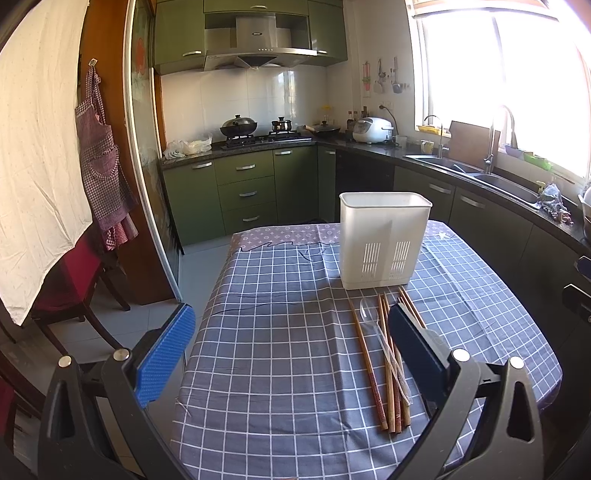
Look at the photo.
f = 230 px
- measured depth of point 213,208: 177.0 centimeters
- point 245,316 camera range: 35.3 centimeters
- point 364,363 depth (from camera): 26.5 centimeters
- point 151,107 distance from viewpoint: 129.3 centimeters
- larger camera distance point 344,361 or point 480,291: point 480,291
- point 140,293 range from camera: 126.1 centimeters
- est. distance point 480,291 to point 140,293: 168.3 centimeters
